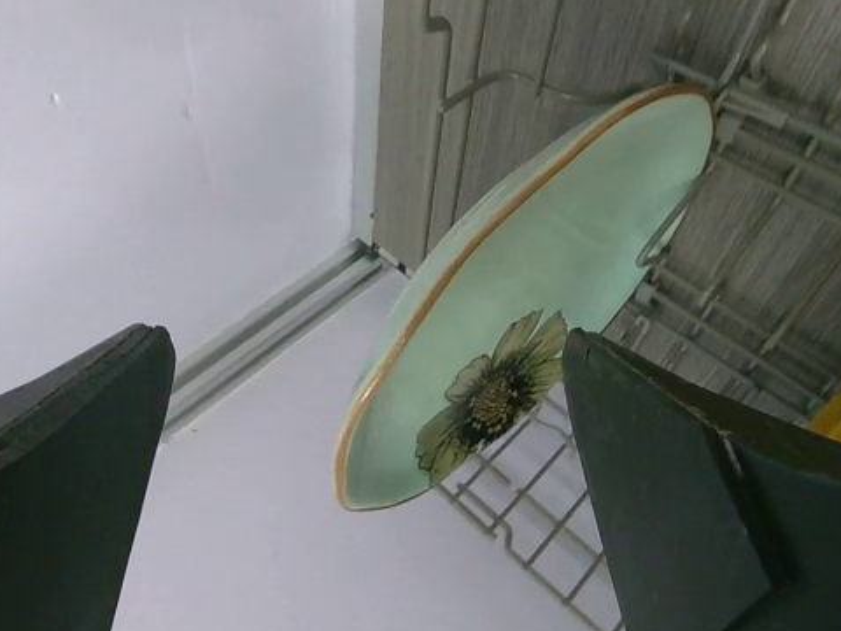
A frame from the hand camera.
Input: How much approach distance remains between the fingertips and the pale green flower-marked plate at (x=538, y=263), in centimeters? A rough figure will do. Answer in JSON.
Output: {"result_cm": 8}
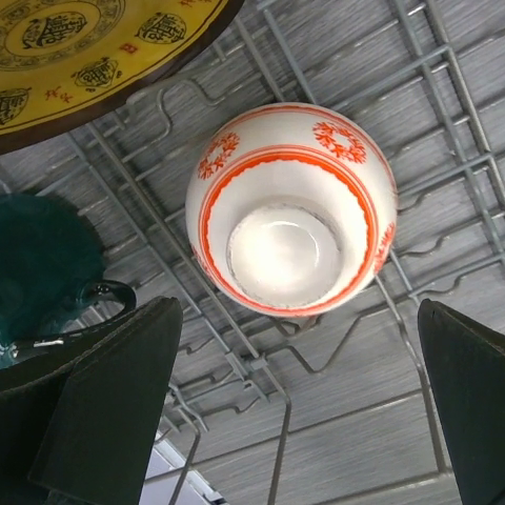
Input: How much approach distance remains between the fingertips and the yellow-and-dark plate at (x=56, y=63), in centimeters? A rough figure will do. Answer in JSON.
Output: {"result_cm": 9}
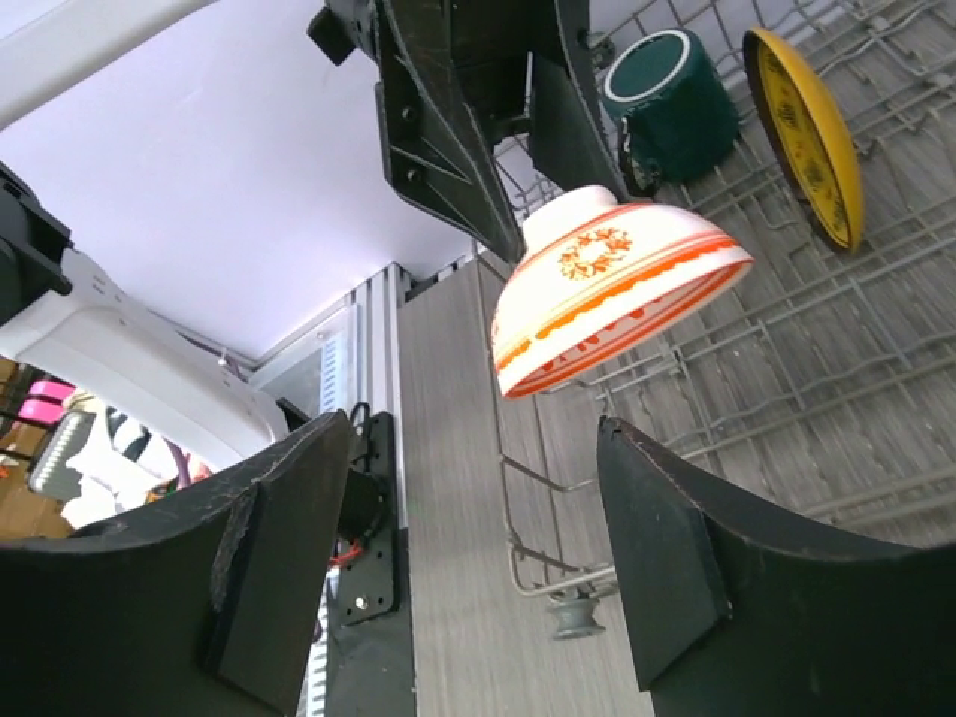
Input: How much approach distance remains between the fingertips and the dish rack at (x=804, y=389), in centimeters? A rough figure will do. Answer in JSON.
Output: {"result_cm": 14}
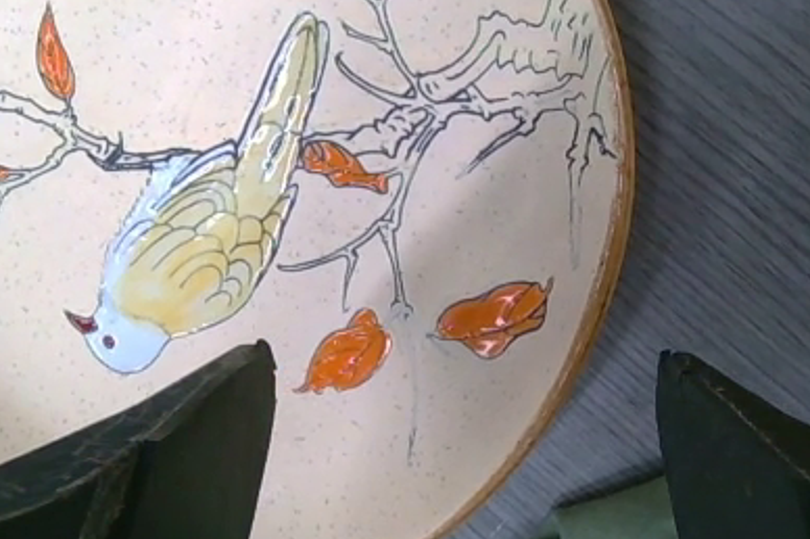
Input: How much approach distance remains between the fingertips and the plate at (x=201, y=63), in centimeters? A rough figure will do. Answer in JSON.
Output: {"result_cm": 7}
